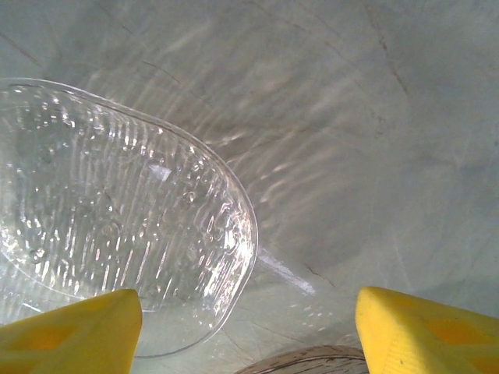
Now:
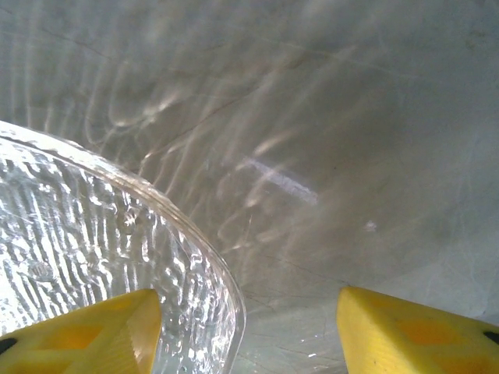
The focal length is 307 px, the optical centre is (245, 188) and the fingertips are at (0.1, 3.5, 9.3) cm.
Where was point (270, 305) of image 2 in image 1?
[256, 279]
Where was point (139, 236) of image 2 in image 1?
[190, 212]
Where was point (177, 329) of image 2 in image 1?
[186, 293]
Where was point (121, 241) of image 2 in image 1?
[176, 216]
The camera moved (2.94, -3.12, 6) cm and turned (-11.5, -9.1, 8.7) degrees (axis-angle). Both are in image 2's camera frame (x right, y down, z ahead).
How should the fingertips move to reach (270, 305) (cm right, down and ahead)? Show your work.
Match in image 1: (256, 279)
Lens distortion: small
Corrected for the turn = (256, 279) rotated by (11.5, 9.1, -8.7) degrees = (313, 210)
Disparity in y = 210 − 305 = -95 px
Pixels from centre = 210 − 188 = 22 px
Depth = (focal length × move down − pixels from centre × move ahead) / disparity = (307 × (-3.12) − 22 × 6) / (-95) = (-957.84 − 132) / (-95) = -1089.84 / (-95) = 11.5 cm
Right of the camera = (x − centre x) × depth / focal length = (270 − 245) × 11.5 / 307 = 0.9 cm
Down from the camera = (y − centre y) × depth / focal length = (305 − 188) × 11.5 / 307 = 4.4 cm
From the fingertips = (right, down, depth) − fingertips = (0.9, 4.4, 11.5) − (0.1, 3.5, 9.3) = (0.8, 0.9, 2.2) cm
Between the fingers? no
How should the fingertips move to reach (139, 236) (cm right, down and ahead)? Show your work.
Match in image 1: (190, 212)
Lens distortion: small
Corrected for the turn = (190, 212) rotated by (11.5, 9.1, -8.7) degrees = (239, 155)
Disparity in x = 239 − 139 = 100 px
Pixels from centre = 239 − 245 = -6 px
Depth = (focal length × move right − pixels from centre × move ahead) / disparity = (307 × 2.94 − (-6) × 6) / 100 = (902.58 − (-36)) / 100 = 938.58 / 100 = 9.4 cm
Right of the camera = (x − centre x) × depth / focal length = (139 − 245) × 9.4 / 307 = -3.2 cm
Down from the camera = (y − centre y) × depth / focal length = (236 − 188) × 9.4 / 307 = 1.5 cm
From the fingertips = (right, down, depth) − fingertips = (-3.2, 1.5, 9.4) − (0.1, 3.5, 9.3) = (-3.3, -2.0, 0.1) cm
Between the fingers? maybe
